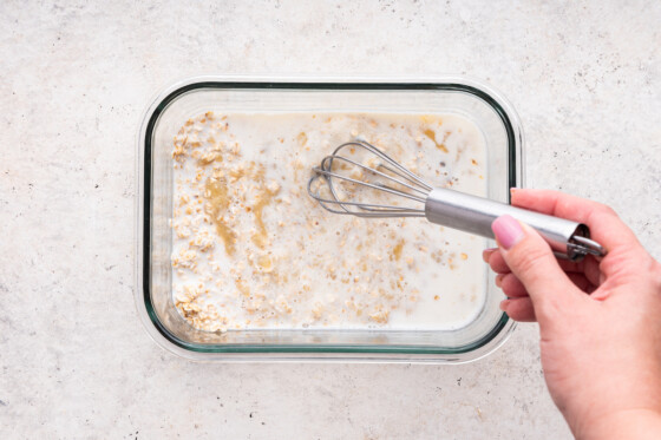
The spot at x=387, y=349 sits 0.524 m from the camera.
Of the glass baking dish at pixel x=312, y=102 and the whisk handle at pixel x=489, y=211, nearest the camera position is the whisk handle.
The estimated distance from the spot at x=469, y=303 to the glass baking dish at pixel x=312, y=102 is 0.149 m.
